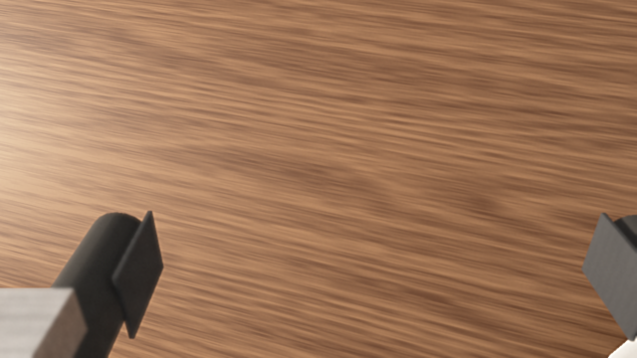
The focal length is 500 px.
Distance (the surface at [294, 320], the surface at [321, 61])	0.089 m
the surface at [48, 240] distance from lens	0.190 m
depth at the surface at [209, 13]	0.182 m
estimated depth of the surface at [294, 320]	0.168 m
